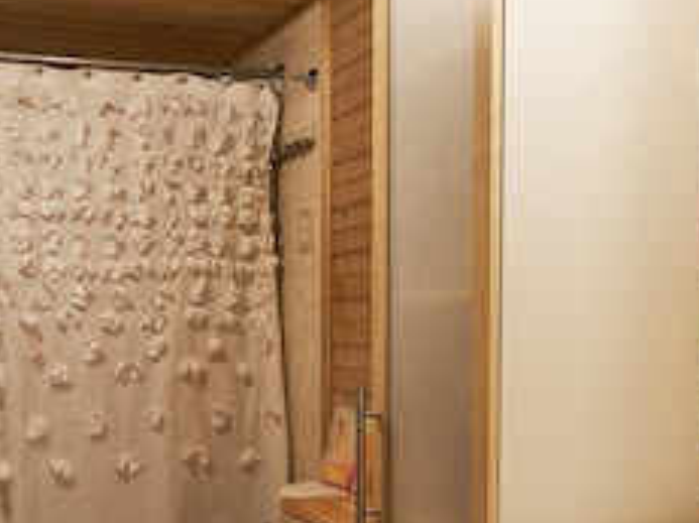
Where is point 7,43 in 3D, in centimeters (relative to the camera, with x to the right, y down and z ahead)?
(-119, -75, 298)

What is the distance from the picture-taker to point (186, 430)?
2.72 meters

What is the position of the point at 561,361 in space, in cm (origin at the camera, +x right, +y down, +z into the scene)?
(31, 16, 139)

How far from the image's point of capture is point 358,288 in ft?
8.27

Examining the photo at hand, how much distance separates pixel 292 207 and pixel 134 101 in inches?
23.7

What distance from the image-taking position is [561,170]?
4.64ft

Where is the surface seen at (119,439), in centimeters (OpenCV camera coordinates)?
(-72, 56, 261)

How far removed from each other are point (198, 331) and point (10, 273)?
2.00 ft

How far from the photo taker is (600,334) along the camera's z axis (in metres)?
1.43

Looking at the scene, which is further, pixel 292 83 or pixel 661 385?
pixel 292 83

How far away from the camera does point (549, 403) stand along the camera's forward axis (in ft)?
4.51

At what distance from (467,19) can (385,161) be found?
29 cm

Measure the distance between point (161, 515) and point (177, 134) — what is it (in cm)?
120

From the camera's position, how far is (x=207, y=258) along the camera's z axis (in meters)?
2.77

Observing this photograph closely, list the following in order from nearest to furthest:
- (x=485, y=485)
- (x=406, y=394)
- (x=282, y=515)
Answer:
(x=485, y=485) < (x=406, y=394) < (x=282, y=515)

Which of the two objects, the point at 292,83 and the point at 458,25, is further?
the point at 292,83

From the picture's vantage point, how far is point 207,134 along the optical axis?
2811mm

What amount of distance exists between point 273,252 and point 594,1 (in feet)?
5.33

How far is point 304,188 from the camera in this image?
282 centimetres

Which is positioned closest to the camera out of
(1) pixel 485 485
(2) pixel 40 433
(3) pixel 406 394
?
(1) pixel 485 485

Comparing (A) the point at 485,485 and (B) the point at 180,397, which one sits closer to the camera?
(A) the point at 485,485

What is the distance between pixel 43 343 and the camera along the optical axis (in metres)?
2.51

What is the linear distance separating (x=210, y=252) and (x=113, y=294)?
34 centimetres
